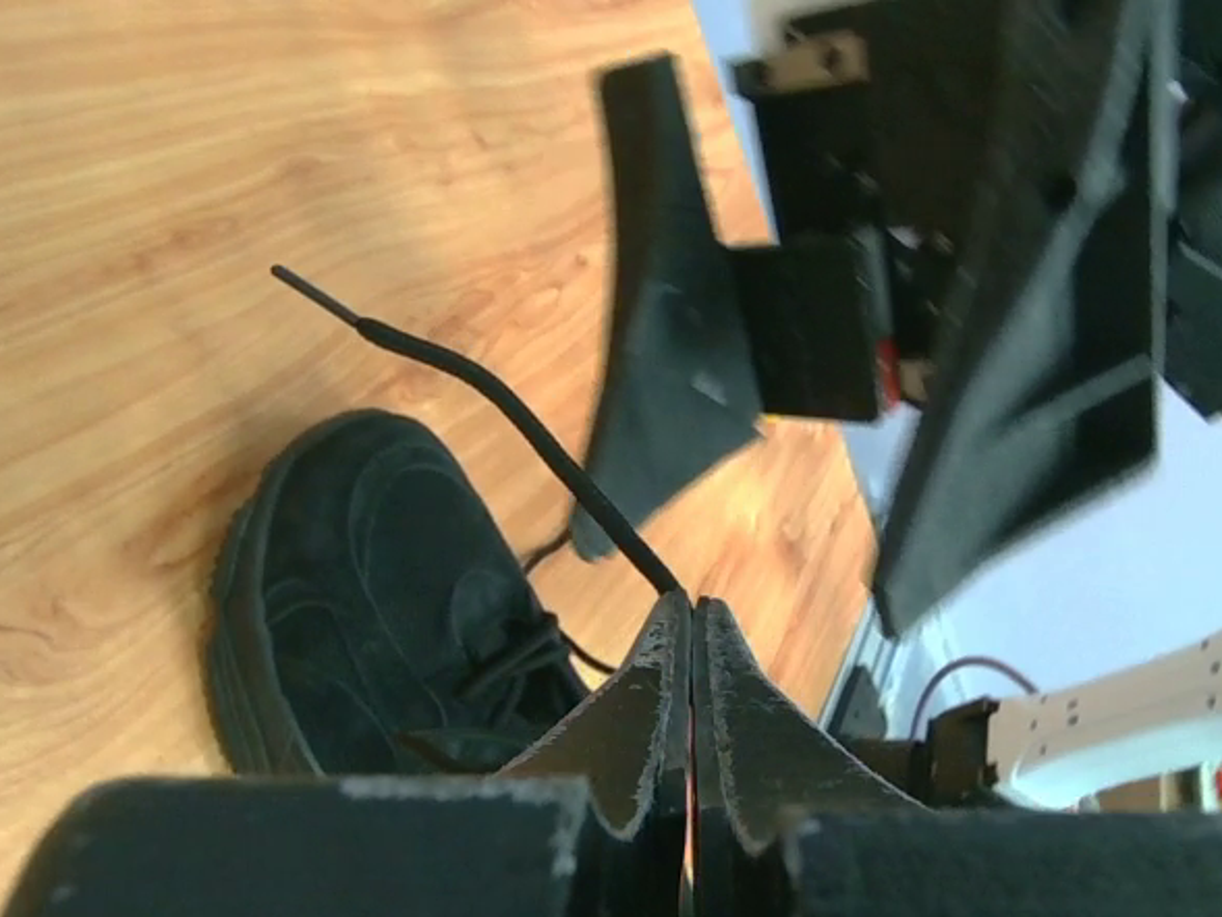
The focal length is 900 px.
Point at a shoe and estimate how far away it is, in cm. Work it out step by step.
Pixel: (389, 652)
Opposite edges: (212, 592), (532, 592)
Span in pixels = 532 - 212 = 320 px
Actual span ≈ 10.0 cm
Distance from the camera = focal length * actual span / span in pixels = 900 * 10.0 / 320 = 28.1 cm
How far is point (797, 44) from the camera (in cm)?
20.4
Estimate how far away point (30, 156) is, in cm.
26.2
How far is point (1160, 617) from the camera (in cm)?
86.1
